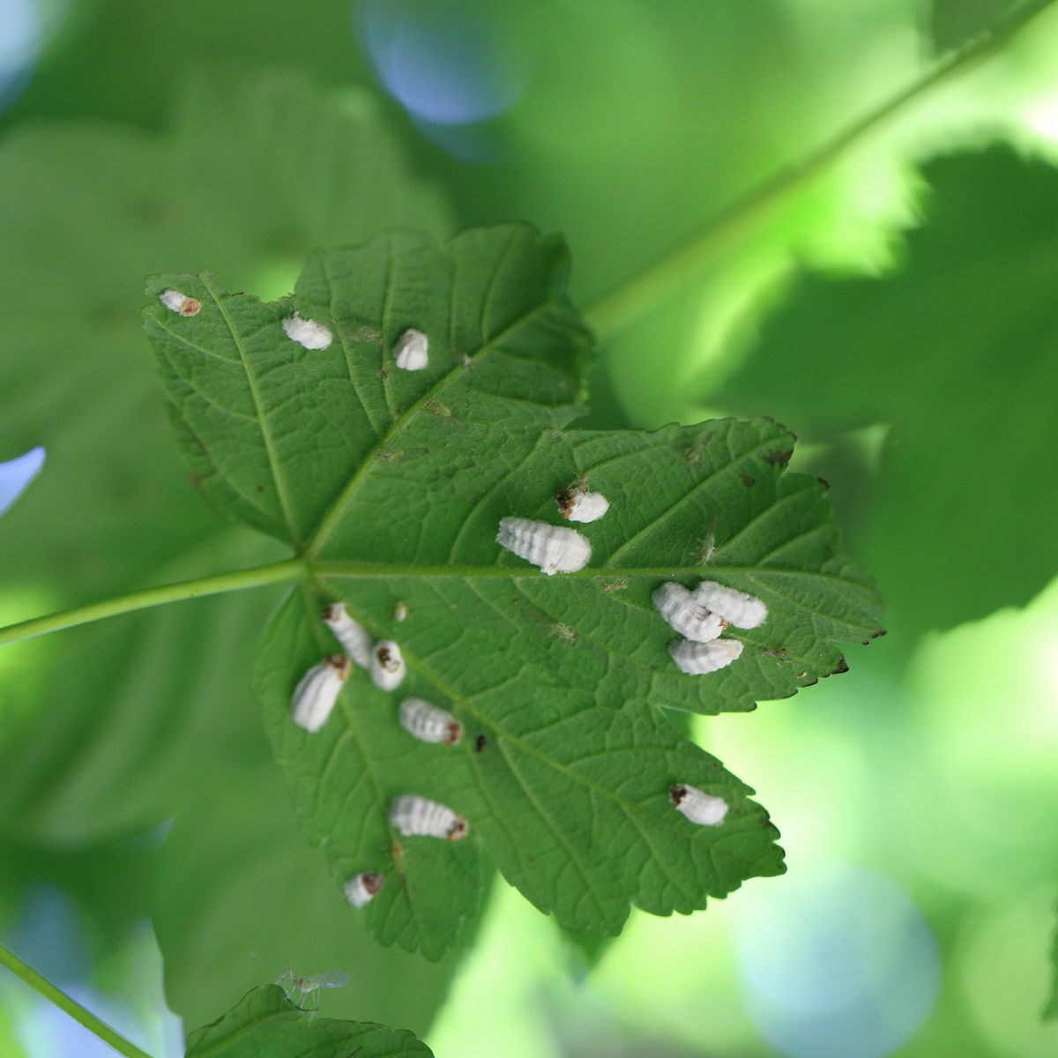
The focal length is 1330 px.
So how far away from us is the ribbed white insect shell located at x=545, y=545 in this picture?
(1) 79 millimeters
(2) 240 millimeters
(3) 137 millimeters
3
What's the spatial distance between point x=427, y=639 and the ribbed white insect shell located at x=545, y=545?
19 millimeters
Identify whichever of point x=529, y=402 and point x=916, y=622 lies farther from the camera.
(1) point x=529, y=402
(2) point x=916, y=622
2
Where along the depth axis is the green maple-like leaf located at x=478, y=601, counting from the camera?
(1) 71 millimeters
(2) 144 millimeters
2
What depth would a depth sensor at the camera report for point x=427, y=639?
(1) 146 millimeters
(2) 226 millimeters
1
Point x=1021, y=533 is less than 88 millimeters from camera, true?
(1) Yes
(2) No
2
